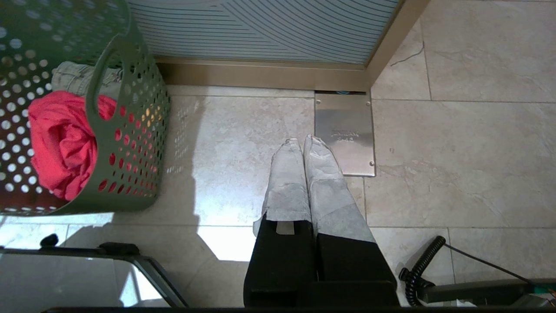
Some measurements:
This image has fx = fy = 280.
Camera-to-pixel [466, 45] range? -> 30.5 in
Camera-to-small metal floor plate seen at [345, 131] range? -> 28.0 in
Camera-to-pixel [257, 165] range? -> 27.2 in
